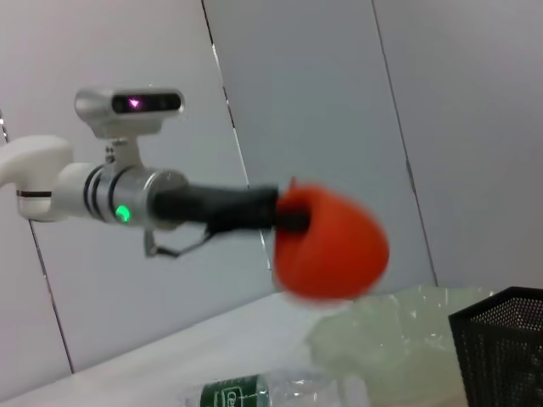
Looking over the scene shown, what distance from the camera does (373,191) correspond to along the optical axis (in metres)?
0.782

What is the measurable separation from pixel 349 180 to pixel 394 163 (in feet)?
0.328

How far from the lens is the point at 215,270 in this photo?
1.001m

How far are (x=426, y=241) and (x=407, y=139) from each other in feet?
0.480

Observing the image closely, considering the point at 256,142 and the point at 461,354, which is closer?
the point at 461,354

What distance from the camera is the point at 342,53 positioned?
2.501ft

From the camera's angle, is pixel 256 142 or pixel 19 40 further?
pixel 256 142

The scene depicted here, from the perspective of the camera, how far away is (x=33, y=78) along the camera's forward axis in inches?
33.04

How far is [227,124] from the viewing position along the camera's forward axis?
3.349 ft

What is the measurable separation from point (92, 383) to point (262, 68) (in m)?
0.586

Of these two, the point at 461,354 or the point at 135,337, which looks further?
the point at 135,337

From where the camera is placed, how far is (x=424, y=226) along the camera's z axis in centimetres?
72.3

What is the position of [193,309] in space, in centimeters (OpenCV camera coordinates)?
(-15.8, 19.8, 97.4)

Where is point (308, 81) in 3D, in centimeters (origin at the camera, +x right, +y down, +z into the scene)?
(5.0, -20.0, 83.5)

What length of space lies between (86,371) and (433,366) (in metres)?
0.613

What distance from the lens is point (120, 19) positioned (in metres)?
0.916

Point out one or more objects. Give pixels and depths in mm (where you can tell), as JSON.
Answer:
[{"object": "orange", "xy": [330, 242]}, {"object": "pen holder", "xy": [501, 348], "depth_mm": 334}, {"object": "fruit plate", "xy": [390, 331], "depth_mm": 616}]

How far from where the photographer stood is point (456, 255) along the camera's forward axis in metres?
0.692
